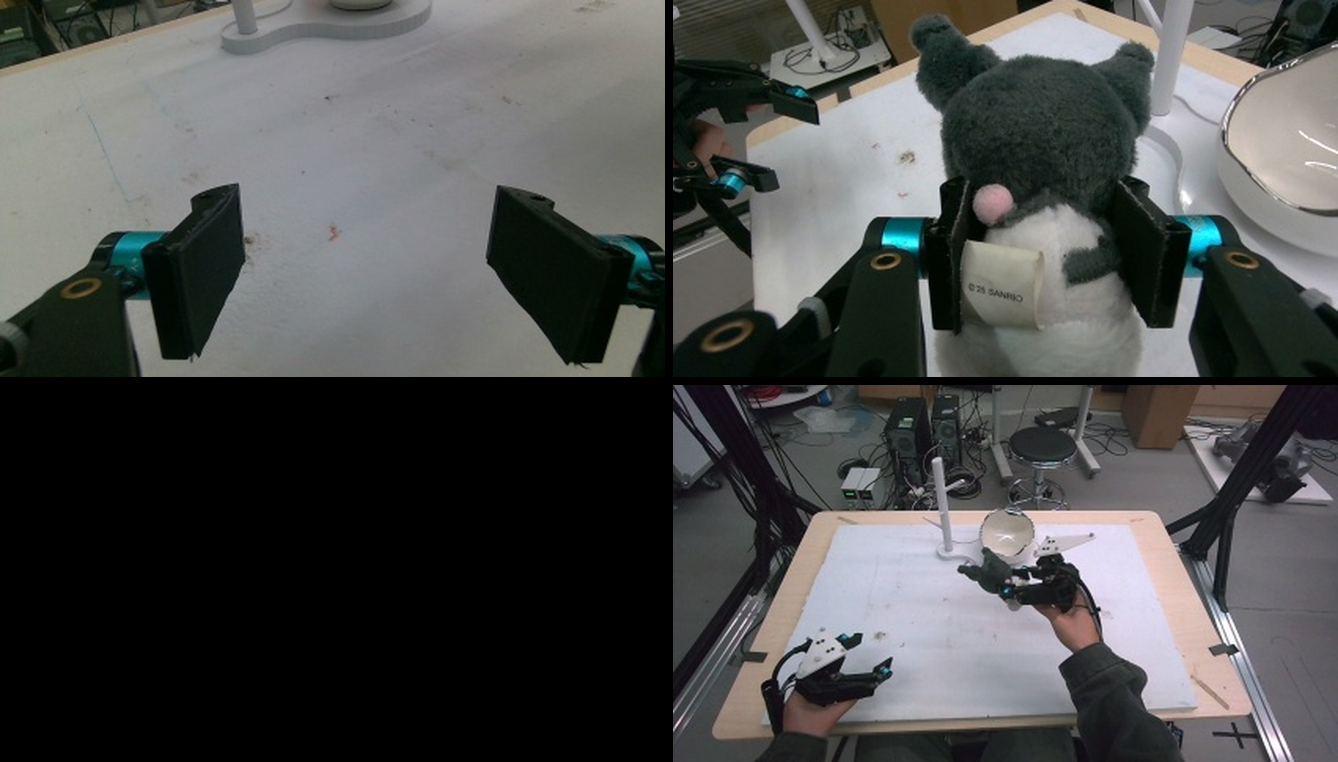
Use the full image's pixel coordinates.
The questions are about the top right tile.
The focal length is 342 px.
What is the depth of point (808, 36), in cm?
184.1
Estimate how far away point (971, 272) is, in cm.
7.5
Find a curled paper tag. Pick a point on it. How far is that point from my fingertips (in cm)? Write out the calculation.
Where the fingertips would meet: pixel (1031, 208), depth ≈ 11.2 cm
Curled paper tag: pixel (1003, 284), depth ≈ 7.2 cm
Forward = object depth - fingertip depth = 7.2 - 11.2 = -4.0 cm
Right of the fingertips ≈ -0.9 cm
Down from the fingertips ≈ 1.4 cm
Total distance = √(forward² + right² + down²) = √((-4.0)² + (-0.9)² + 1.4²) = 4.3 cm
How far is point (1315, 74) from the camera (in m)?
0.23
